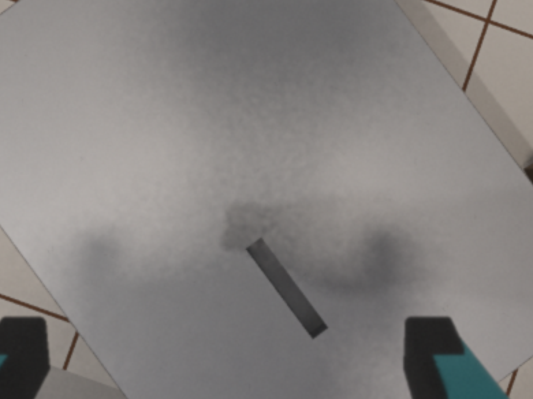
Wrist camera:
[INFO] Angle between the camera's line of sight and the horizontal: 88 degrees
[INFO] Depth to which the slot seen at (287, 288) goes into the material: 1 cm
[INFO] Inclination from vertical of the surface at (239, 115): 90 degrees
